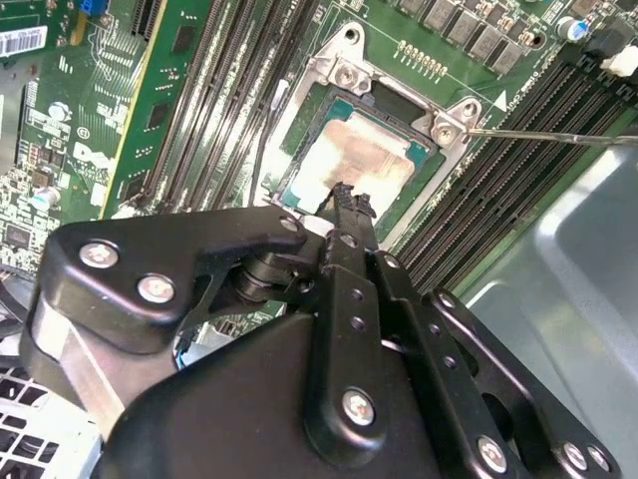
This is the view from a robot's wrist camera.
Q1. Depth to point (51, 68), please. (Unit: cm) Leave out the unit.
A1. 15.5

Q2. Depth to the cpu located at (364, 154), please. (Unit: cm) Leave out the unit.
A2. 16.4

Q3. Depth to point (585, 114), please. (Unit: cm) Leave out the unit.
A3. 15.7

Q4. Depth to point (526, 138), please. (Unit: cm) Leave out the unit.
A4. 15.9

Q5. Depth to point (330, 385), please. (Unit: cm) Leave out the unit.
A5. 6.3

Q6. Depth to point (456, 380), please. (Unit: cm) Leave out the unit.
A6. 8.0

